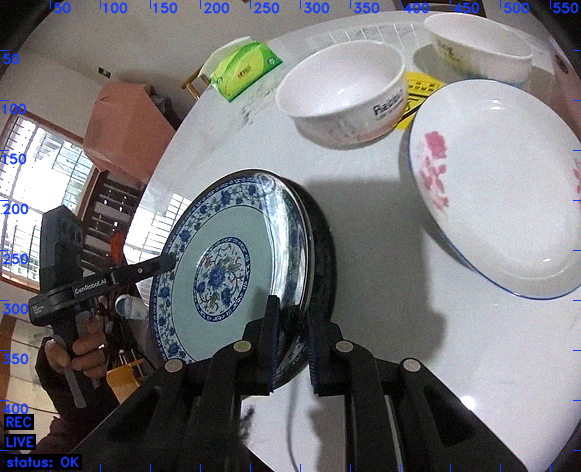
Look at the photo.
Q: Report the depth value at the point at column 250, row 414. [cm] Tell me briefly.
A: About 16 cm from the camera.
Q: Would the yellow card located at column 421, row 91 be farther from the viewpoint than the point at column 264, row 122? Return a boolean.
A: False
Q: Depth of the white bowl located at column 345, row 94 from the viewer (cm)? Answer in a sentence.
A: It's 19 cm away.
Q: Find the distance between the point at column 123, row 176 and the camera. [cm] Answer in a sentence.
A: I'd say 184 cm.
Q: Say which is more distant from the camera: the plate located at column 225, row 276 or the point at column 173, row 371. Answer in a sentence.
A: The farther one is the plate located at column 225, row 276.
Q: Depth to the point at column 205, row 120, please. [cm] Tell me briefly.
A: 41 cm, roughly.
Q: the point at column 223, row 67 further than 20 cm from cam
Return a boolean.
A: True
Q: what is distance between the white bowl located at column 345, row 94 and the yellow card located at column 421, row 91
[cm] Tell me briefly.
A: Just about 8 cm.
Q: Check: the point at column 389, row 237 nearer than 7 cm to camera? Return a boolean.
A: False
